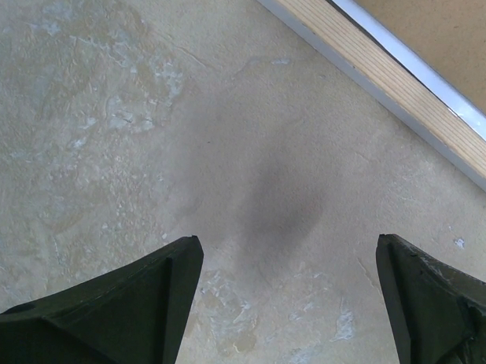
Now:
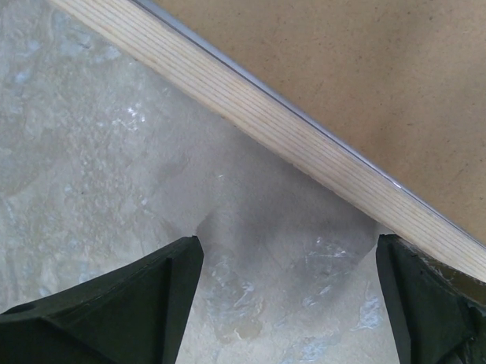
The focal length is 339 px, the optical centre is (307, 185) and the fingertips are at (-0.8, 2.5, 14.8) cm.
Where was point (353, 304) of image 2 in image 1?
[331, 317]
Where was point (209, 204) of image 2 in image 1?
[215, 237]
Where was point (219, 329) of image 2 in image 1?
[220, 343]
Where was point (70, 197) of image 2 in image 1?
[105, 233]
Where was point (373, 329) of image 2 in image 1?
[349, 339]
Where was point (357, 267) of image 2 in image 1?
[333, 286]
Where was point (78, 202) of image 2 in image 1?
[111, 237]
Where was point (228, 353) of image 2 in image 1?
out of view
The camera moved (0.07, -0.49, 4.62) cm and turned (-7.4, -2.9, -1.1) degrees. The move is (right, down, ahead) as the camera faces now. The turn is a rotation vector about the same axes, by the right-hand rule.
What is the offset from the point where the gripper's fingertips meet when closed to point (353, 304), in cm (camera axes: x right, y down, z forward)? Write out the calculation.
Match in image 1: (331, 317)
Lens distortion: small
Without the rotation = (331, 317) rotated by (7.4, 2.9, 1.1) degrees = (345, 270)
Disparity in y = 270 − 304 = -34 px
Pixels from centre = 270 − 185 = 85 px
Depth = (focal length × move down − pixels from centre × move ahead) ÷ disparity = (339 × (-0.49) − 85 × 4.62) ÷ (-34) = (-166.11 − 392.7) ÷ (-34) = -558.81 ÷ (-34) = 16.4 cm
Right of the camera = (x − centre x) × depth ÷ focal length = (353 − 307) × 16.4 ÷ 339 = 2.2 cm
Down from the camera = (y − centre y) × depth ÷ focal length = (304 − 185) × 16.4 ÷ 339 = 5.8 cm
From the fingertips = (right, down, depth) − fingertips = (2.2, 5.8, 16.4) − (-0.8, 2.5, 14.8) = (3.0, 3.3, 1.6) cm
Between the fingers? no
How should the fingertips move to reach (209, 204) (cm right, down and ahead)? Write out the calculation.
Match in image 1: (215, 237)
Lens distortion: small
Without the rotation = (215, 237) rotated by (7.4, 2.9, 1.1) degrees = (234, 191)
Disparity in x = 234 − 209 = 25 px
Pixels from centre = 234 − 307 = -73 px
Depth = (focal length × move right − pixels from centre × move ahead) ÷ disparity = (339 × 0.07 − (-73) × 4.62) ÷ 25 = (23.73 − (-337.26)) ÷ 25 = 360.99 ÷ 25 = 14.4 cm
Right of the camera = (x − centre x) × depth ÷ focal length = (209 − 307) × 14.4 ÷ 339 = -4.2 cm
Down from the camera = (y − centre y) × depth ÷ focal length = (204 − 185) × 14.4 ÷ 339 = 0.8 cm
From the fingertips = (right, down, depth) − fingertips = (-4.2, 0.8, 14.4) − (-0.8, 2.5, 14.8) = (-3.4, -1.7, -0.4) cm
Between the fingers? maybe
